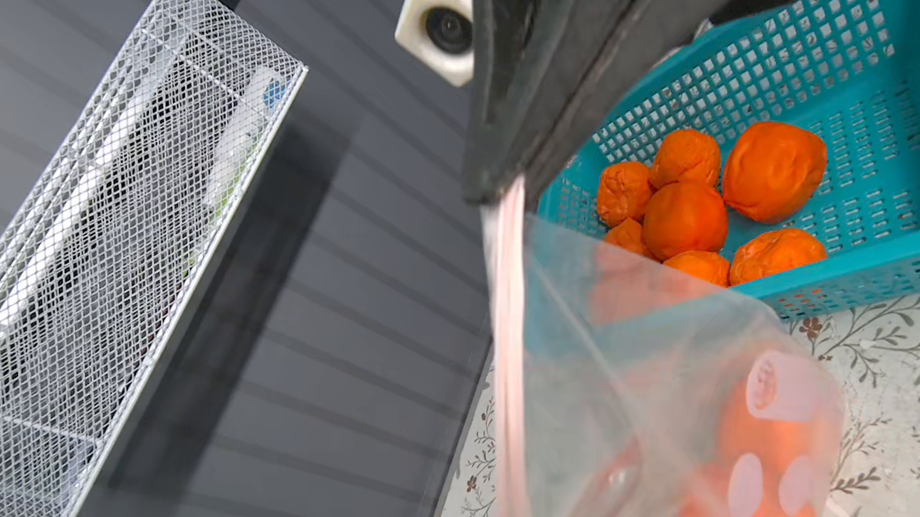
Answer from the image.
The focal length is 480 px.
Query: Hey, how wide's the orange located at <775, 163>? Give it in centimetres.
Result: about 7.0 centimetres
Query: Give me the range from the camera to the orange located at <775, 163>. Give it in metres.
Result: about 0.372 metres
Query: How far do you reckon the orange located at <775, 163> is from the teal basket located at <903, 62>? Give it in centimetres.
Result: about 13.7 centimetres
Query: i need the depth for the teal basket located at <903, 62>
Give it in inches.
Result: about 15.1 inches
